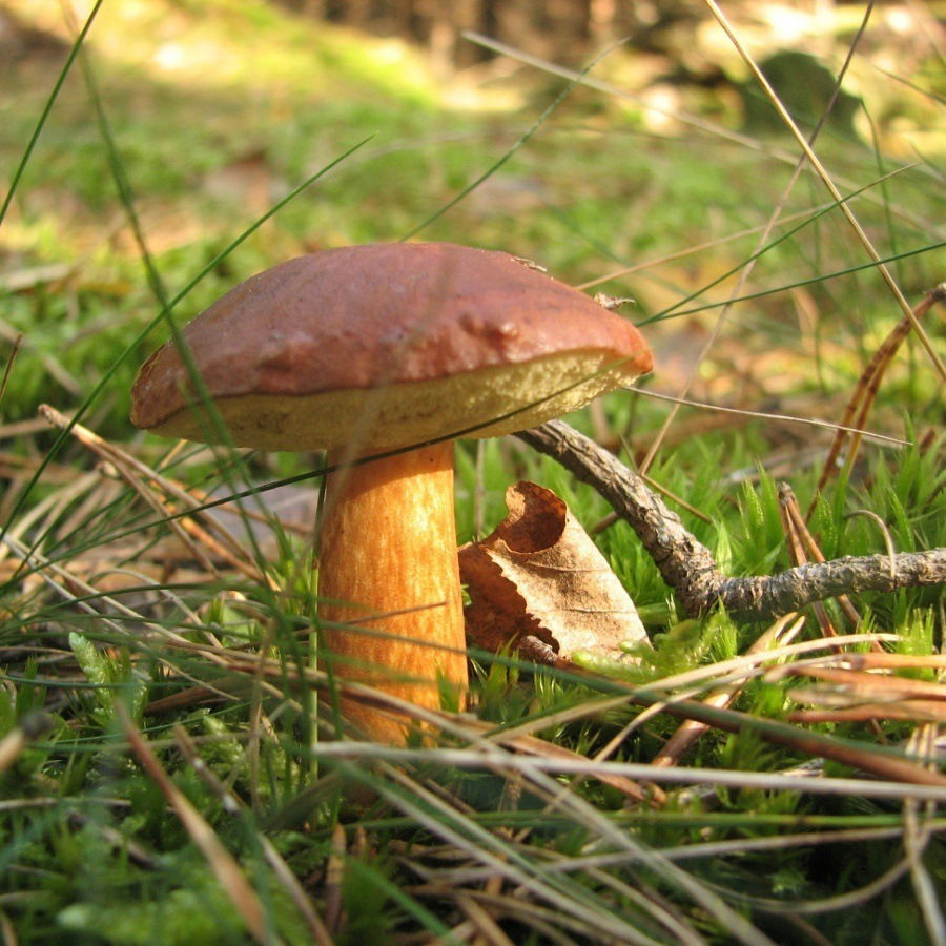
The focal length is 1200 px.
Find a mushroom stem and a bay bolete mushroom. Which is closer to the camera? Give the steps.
Mushroom stem: at (392, 583), depth ≈ 19.2 cm
Bay bolete mushroom: at (384, 398), depth ≈ 16.4 cm
Depths: 16.4 < 19.2
Answer: bay bolete mushroom
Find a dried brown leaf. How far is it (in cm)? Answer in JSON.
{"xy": [546, 582], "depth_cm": 20.4}
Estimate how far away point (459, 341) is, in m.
0.157
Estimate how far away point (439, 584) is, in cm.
19.4
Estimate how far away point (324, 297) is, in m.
0.166
